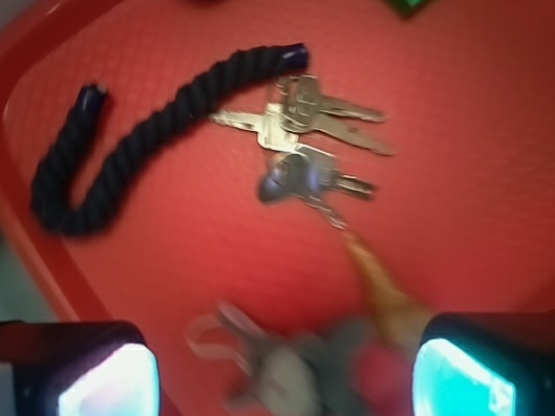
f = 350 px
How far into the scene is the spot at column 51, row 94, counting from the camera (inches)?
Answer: Looks like 7.5 in.
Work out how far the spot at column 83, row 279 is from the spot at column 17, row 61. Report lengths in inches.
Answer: I'd say 5.1 in.
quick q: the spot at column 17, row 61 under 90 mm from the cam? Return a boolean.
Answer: false
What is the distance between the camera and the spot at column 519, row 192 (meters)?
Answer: About 0.187 m from the camera.
